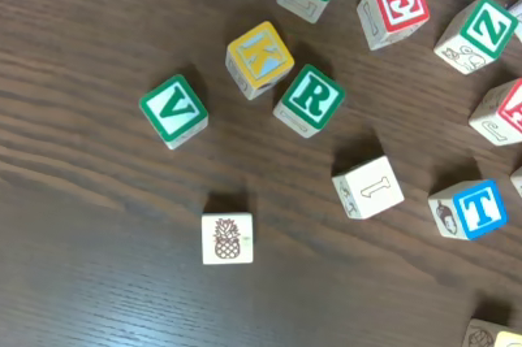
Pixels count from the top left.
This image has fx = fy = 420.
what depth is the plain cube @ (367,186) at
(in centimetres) roughly 25.7 cm
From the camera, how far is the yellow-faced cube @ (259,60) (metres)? roughly 0.247 m
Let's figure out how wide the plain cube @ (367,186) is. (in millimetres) roughly 34 mm
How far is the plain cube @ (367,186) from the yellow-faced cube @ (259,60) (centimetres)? roughly 9.9 cm
